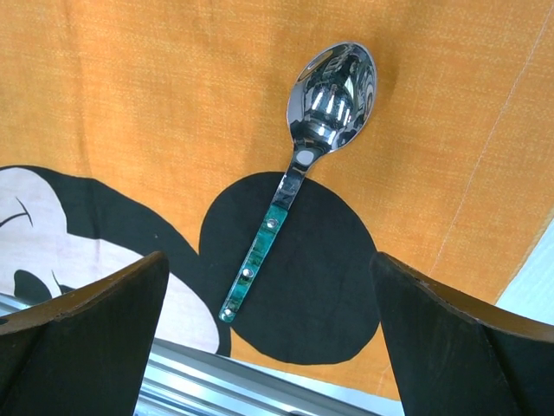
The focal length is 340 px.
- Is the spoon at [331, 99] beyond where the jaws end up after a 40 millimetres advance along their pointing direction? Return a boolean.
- true
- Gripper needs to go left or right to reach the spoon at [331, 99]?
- right
